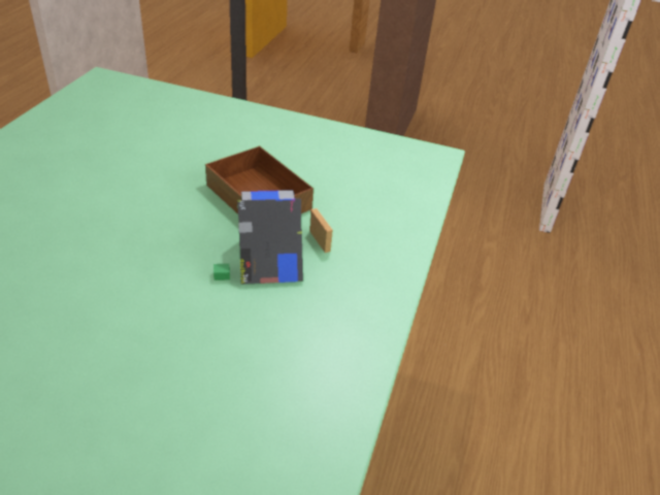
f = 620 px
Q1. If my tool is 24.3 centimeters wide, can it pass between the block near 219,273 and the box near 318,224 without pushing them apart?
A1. No

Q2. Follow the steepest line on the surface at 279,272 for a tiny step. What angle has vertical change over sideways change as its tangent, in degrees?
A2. 52

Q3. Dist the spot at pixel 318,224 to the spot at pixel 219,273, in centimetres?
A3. 17.3

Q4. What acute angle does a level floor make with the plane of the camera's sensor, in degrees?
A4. 50

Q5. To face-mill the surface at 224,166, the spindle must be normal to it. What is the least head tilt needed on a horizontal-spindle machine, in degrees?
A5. 0

